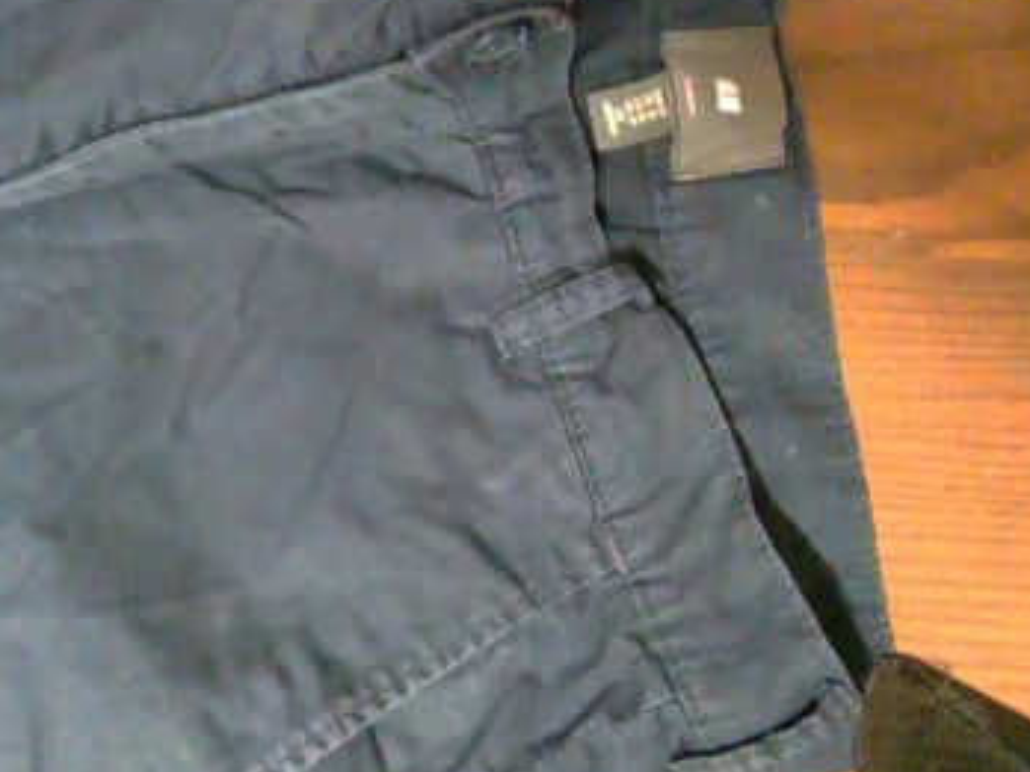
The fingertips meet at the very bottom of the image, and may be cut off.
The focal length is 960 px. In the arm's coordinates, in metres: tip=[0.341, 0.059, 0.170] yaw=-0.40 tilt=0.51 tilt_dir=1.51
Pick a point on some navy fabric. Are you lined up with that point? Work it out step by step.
Navy fabric: at (113, 359)
Spot straight below the gripper: (508, 543)
Error right in the picture ≈ -0.121 m
Error up in the picture ≈ 0.053 m
Picture right, in the arm's axes = (cos(yaw), sin(yaw)) = (cos(-0.40), sin(-0.40)) = (0.921, -0.389)
Picture up, in the arm's axes = (-sin(yaw), cos(yaw)) = (0.389, 0.921)
Move = error right × picture right + error up × picture up = -0.121 × (0.921, -0.389) + 0.053 × (0.389, 0.921) = (-0.091, 0.096) m
Target = tip + move = (0.341, 0.059) + (-0.091, 0.096) = (0.250, 0.155) m
Length of the move = √((-0.091)² + 0.096²) = 0.132 m
Lined up (within 0.02 m)? 0.132 ≥ 0.02, so no
